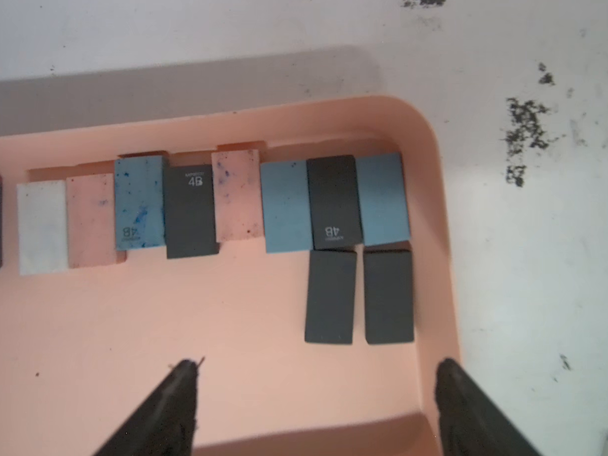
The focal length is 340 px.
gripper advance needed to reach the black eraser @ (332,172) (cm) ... 9.7
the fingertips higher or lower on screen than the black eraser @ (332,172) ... lower
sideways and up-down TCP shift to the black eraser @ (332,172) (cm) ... 0.6 to the right; 1.6 up
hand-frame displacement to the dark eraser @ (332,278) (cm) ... 0.6 to the right; 2.9 down; 7.3 forward
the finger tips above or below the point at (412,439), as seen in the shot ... above
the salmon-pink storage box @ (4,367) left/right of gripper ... left
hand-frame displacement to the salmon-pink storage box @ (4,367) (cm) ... 16.6 to the left; 7.0 down; 5.4 forward
